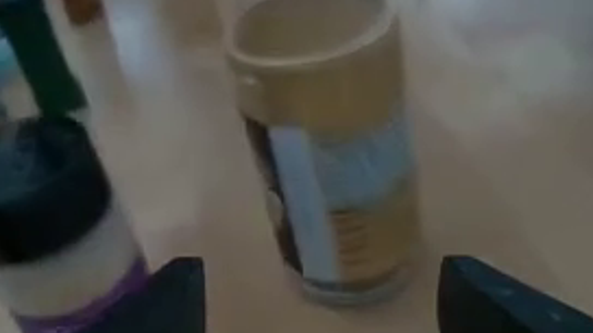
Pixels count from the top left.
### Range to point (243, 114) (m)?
0.242 m

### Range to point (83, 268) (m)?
0.201 m

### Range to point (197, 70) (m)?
0.460 m

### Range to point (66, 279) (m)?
0.200 m

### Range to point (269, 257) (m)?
0.312 m

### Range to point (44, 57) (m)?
0.416 m

